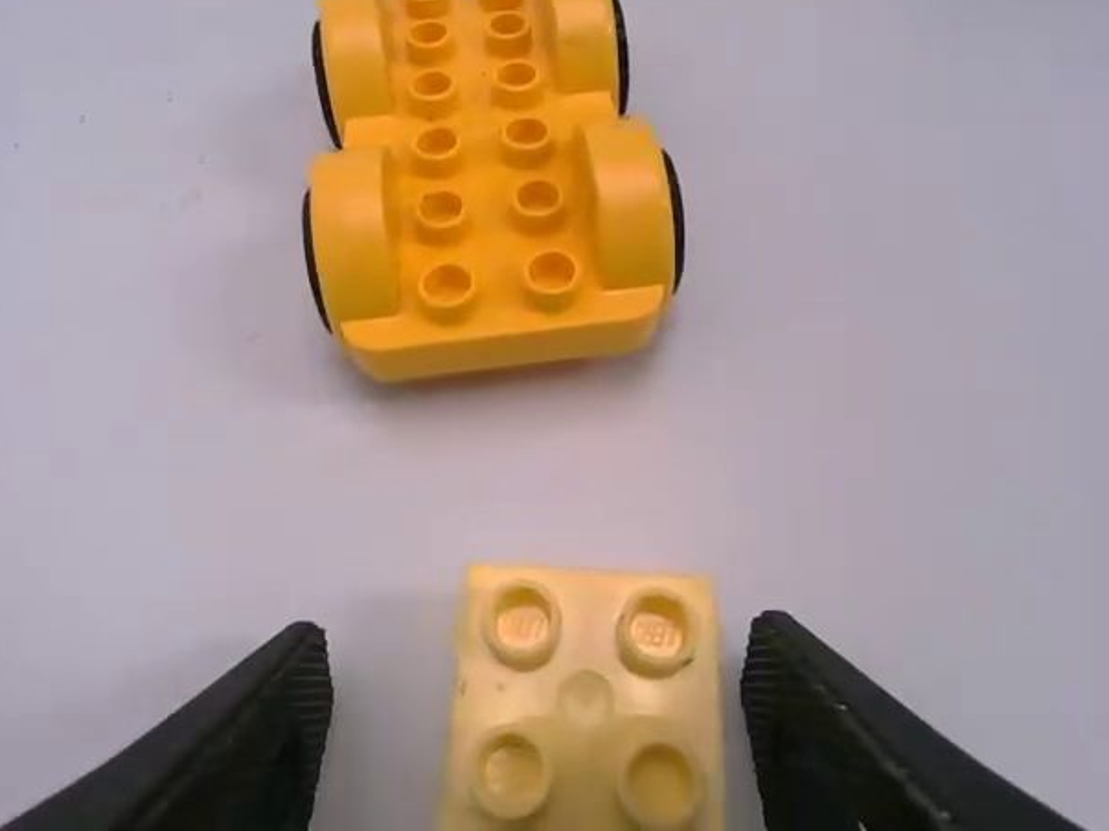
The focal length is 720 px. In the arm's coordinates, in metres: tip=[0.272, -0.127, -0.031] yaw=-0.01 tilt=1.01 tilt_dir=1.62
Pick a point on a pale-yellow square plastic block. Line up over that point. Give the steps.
Pale-yellow square plastic block: pixel (585, 730)
Where the gripper would land: (539, 657)
Gap right in the image ≈ 0.006 m
Gap up in the image ≈ -0.010 m
Image right, in the arm's axes = (cos(yaw), sin(yaw)) = (cos(-0.01), sin(-0.01)) = (1.000, -0.010)
Image up, in the arm's axes = (-sin(yaw), cos(yaw)) = (0.010, 1.000)
Move = gap right · image right + gap up · image up = 0.006 · (1.000, -0.010) + (-0.010) · (0.010, 1.000) = (0.006, -0.010) m
Target = tip + move = (0.272, -0.127) + (0.006, -0.010) = (0.278, -0.137) m
Length of the move = √(0.006² + (-0.010)²) = 0.012 m
Already lined up (within 0.02 m)? 0.012 < 0.02, so yes
